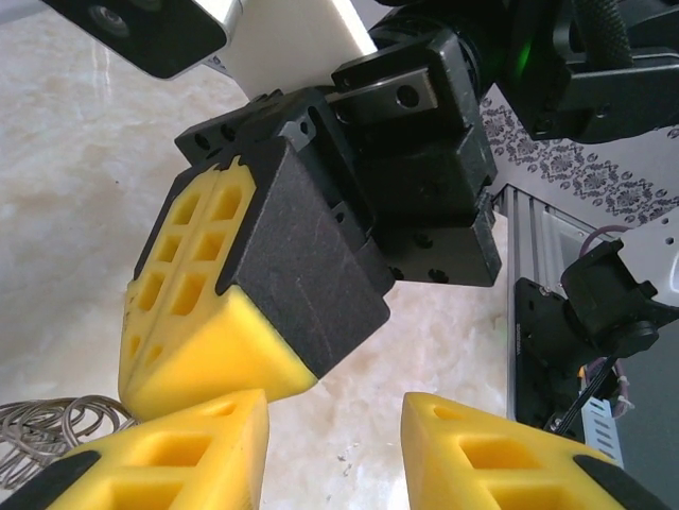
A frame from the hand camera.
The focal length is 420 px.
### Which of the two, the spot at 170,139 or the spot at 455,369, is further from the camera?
The spot at 170,139 is further away.

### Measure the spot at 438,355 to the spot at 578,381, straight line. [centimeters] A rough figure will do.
Close to 16 cm.

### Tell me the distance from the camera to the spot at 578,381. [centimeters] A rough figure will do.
Depth: 44 cm.

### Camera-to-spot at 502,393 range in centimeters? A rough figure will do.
Estimated at 41 cm.

